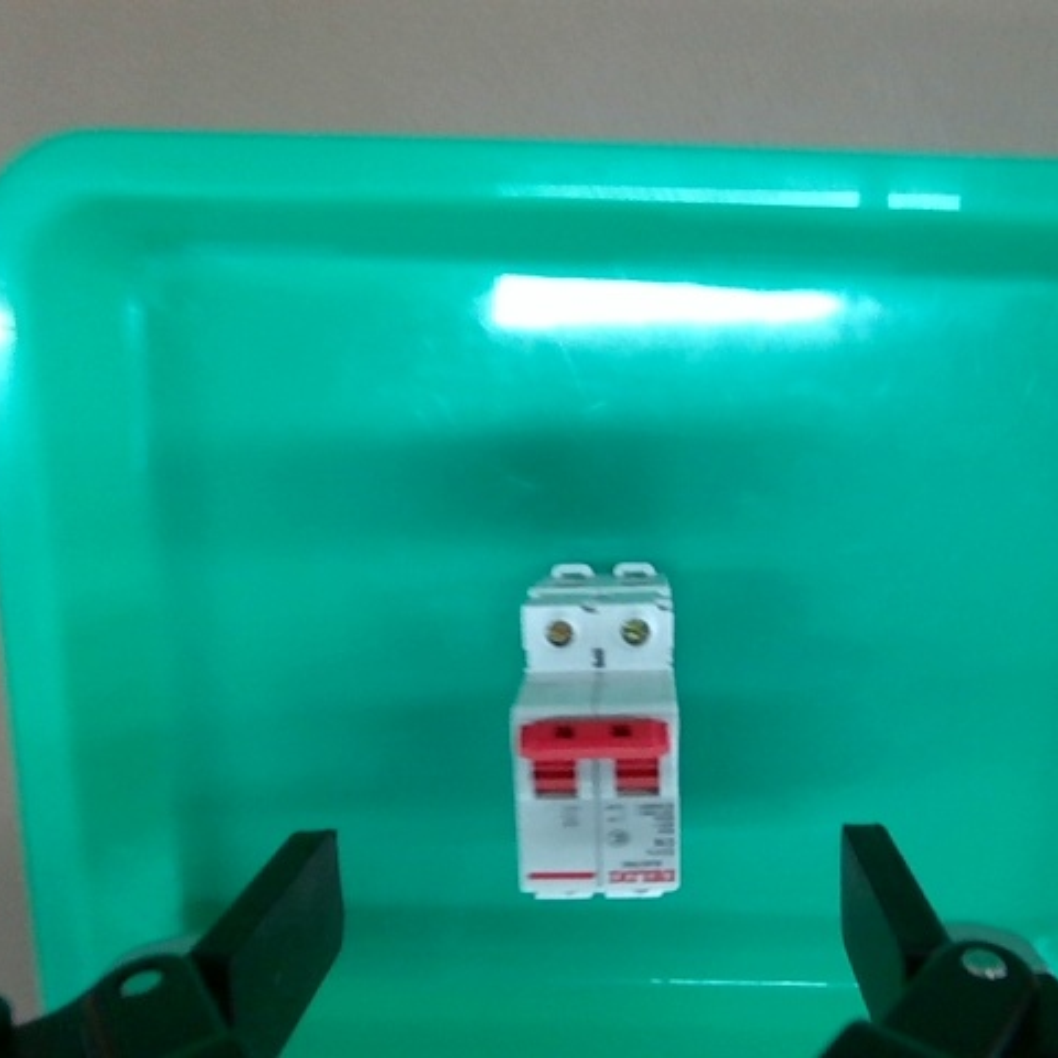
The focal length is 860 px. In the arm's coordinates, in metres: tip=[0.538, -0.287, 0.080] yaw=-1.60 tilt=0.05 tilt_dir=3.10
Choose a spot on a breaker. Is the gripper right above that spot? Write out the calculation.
Breaker: pixel (594, 717)
Spot straight below the gripper: (596, 789)
Error right in the picture ~ 0.000 m
Error up in the picture ~ 0.017 m
Picture right, in the arm's axes = (cos(yaw), sin(yaw)) = (cos(-1.60), sin(-1.60)) = (-0.029, -1.000)
Picture up, in the arm's axes = (-sin(yaw), cos(yaw)) = (1.000, -0.029)
Move = error right * picture right + error up * picture up = 0.000 * (-0.029, -1.000) + 0.017 * (1.000, -0.029) = (0.017, 0.000) m
Target = tip + move = (0.538, -0.287) + (0.017, 0.000) = (0.555, -0.287) m
Length of the move = sqrt(0.017**2 + 0.000**2) = 0.017 m
Lined up (within 0.02 m)? 0.017 < 0.02, so yes
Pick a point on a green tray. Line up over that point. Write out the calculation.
Green tray: pixel (957, 435)
Spot straight below the gripper: (596, 789)
Error right in the picture ~ 0.098 m
Error up in the picture ~ 0.072 m
Picture right, in the arm's axes = (cos(yaw), sin(yaw)) = (cos(-1.60), sin(-1.60)) = (-0.029, -1.000)
Picture up, in the arm's axes = (-sin(yaw), cos(yaw)) = (1.000, -0.029)
Move = error right * picture right + error up * picture up = 0.098 * (-0.029, -1.000) + 0.072 * (1.000, -0.029) = (0.069, -0.100) m
Target = tip + move = (0.538, -0.287) + (0.069, -0.100) = (0.607, -0.387) m
Length of the move = sqrt(0.069**2 + (-0.100)**2) = 0.121 m
Lined up before moving (within 0.02 m)? 0.121 >= 0.02, so no
